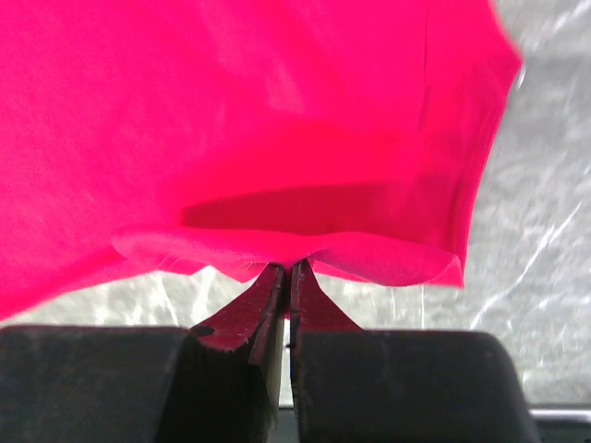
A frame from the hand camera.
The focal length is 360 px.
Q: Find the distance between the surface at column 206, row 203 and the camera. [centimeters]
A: The depth is 25.9 centimeters.
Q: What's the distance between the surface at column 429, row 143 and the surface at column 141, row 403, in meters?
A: Close to 0.232 meters.
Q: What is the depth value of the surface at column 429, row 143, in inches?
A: Approximately 9.1 inches.
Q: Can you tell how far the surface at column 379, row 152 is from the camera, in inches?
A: It's about 9.3 inches away.
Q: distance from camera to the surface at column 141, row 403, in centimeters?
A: About 3.0 centimeters.
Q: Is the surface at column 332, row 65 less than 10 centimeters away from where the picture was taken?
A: No
